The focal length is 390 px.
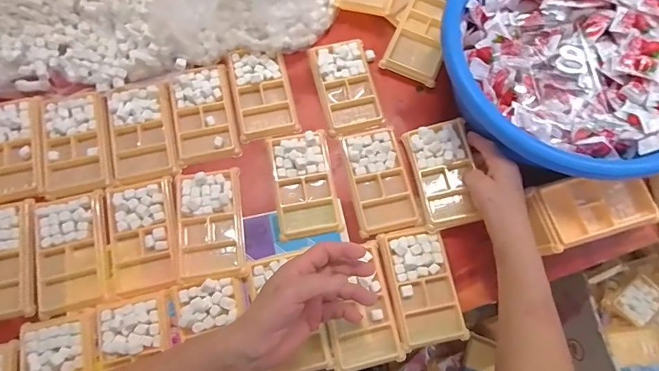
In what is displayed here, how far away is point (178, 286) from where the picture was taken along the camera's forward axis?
0.452m

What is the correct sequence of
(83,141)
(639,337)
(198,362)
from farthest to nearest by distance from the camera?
(639,337), (83,141), (198,362)

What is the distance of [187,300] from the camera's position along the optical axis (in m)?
0.451

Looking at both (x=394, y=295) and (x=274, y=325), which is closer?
(x=274, y=325)

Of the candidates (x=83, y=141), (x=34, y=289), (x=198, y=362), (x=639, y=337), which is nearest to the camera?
(x=198, y=362)

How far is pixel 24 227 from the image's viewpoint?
472 mm

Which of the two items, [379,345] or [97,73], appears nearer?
[379,345]

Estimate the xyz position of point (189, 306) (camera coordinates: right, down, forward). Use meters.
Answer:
(-0.161, 0.139, 0.451)

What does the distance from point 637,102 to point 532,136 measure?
0.127 metres

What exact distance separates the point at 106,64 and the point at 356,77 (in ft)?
1.107

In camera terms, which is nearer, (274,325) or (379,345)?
(274,325)

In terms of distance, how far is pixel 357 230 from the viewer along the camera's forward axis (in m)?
0.498

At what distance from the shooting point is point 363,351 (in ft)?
1.467

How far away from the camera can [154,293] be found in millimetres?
453

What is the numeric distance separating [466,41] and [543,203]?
0.227 m

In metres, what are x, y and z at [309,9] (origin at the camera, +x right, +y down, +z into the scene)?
(-0.029, -0.253, 0.561)

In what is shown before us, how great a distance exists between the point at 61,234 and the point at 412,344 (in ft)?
1.423

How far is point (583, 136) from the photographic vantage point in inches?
17.92

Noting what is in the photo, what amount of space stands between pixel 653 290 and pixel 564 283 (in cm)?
11.9

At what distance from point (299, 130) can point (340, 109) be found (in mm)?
64

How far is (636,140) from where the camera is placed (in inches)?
17.56

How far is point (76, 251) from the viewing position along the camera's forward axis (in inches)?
18.44

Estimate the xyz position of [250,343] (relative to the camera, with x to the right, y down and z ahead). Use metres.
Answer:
(-0.066, 0.133, 0.329)
